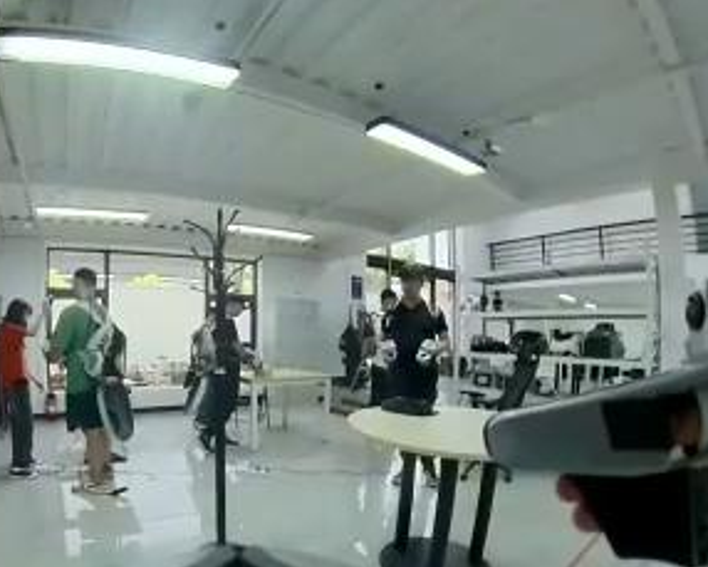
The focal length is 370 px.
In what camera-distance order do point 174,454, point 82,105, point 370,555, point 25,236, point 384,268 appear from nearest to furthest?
1. point 370,555
2. point 82,105
3. point 174,454
4. point 25,236
5. point 384,268

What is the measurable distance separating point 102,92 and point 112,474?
8.794 feet

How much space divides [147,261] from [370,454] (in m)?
3.765

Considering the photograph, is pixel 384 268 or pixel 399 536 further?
pixel 384 268

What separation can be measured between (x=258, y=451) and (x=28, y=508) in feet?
6.609

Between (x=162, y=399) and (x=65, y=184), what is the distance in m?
3.048

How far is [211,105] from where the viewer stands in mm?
2476

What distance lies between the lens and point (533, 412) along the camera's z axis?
0.473 ft

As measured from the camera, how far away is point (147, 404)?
432.9cm

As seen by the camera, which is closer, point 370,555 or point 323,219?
point 370,555

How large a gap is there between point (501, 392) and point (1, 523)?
391.9 centimetres

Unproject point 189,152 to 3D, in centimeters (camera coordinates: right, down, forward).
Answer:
(-133.6, -118.5, 304.2)

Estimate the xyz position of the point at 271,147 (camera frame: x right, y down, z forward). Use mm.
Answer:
(-651, -1168, 3160)

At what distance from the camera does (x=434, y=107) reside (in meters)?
2.747

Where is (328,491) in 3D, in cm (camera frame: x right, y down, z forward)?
(-12.2, 137.9, 226.7)

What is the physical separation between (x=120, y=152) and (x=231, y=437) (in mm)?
2982

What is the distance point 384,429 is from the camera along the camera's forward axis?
142.3 centimetres

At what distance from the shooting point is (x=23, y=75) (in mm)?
1685

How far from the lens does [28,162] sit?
8.428ft

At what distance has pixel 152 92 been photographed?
221.8 centimetres

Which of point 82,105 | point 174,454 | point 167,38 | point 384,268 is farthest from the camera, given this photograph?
point 384,268

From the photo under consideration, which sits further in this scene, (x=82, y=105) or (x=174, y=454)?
(x=174, y=454)

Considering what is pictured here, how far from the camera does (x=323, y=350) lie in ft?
17.623
